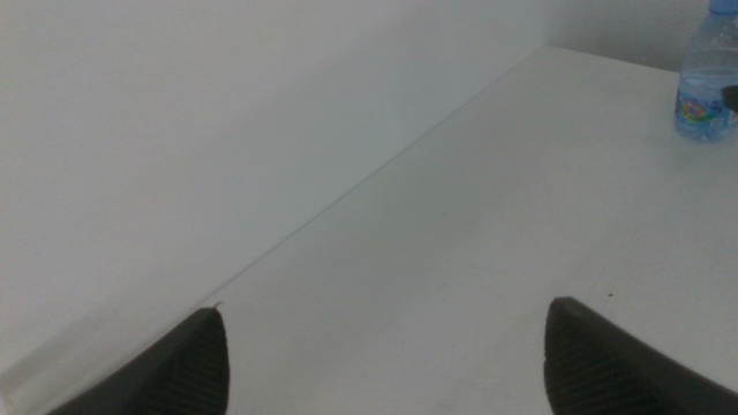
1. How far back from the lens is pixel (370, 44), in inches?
About 24.4 in
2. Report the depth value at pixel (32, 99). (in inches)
About 17.0 in
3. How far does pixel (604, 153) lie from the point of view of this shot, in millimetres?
About 619 mm
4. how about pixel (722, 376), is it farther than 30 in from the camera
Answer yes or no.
No
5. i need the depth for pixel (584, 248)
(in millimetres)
About 530 mm
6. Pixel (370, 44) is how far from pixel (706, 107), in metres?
About 0.370 m
